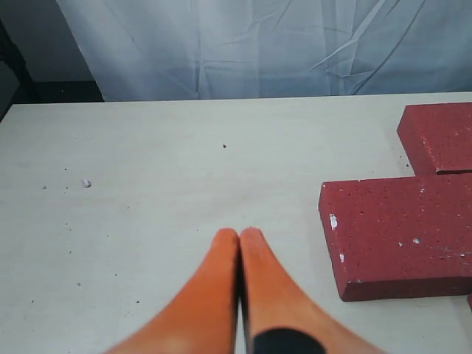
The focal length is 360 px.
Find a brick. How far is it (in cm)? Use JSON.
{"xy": [399, 232], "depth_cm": 37.3}
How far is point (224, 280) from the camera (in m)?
0.084
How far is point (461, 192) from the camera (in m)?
0.401
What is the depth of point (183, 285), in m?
0.401
